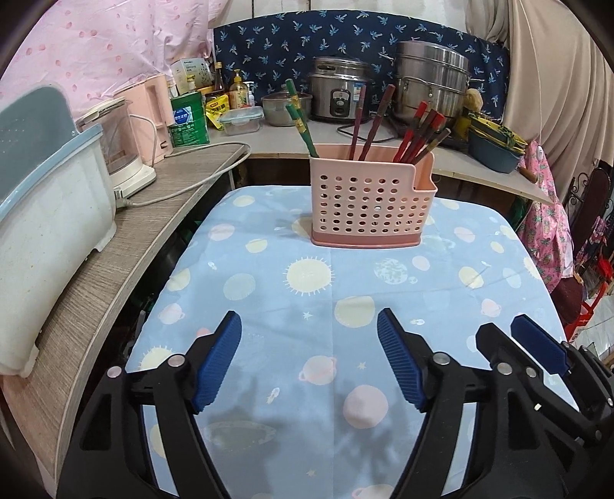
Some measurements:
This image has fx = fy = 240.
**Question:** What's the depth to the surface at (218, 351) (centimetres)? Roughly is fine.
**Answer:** ~8 centimeters.

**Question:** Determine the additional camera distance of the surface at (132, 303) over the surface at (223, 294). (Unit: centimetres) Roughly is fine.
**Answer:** ~16 centimeters.

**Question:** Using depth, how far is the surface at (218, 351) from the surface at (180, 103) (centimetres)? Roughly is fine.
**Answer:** ~71 centimeters.

